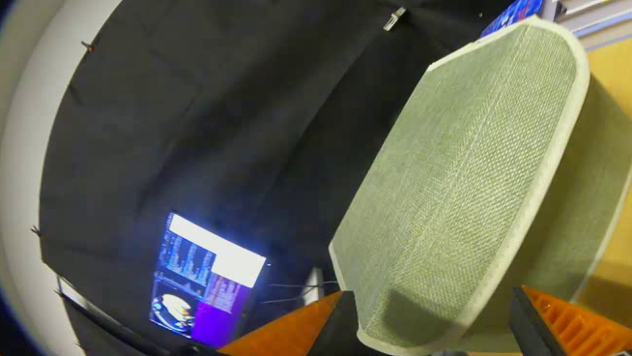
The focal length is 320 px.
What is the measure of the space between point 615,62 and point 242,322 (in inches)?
46.76

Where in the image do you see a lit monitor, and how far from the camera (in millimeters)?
(206, 281), 909 millimeters

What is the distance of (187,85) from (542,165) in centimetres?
104.5

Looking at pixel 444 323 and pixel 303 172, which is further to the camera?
pixel 303 172

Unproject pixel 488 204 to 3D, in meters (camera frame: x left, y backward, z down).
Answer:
(-0.084, -0.139, 0.016)

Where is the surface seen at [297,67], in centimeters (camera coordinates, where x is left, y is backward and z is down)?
(8.0, -93.7, -38.3)

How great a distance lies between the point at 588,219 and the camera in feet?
0.579

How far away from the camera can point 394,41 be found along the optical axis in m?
0.917

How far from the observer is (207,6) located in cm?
90.1

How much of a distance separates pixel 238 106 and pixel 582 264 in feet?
3.165

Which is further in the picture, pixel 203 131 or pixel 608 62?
pixel 203 131

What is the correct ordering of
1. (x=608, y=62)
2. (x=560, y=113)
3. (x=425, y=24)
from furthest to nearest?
(x=425, y=24)
(x=608, y=62)
(x=560, y=113)

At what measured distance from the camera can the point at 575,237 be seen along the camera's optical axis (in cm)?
17.6

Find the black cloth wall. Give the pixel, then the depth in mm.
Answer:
(194, 96), 956 mm

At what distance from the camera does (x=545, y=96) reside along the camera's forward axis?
0.127m

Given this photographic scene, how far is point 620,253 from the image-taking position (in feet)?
0.549

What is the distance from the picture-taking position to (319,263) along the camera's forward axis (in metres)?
1.053

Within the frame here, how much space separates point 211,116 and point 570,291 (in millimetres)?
1009

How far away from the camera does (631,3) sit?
16.8 centimetres
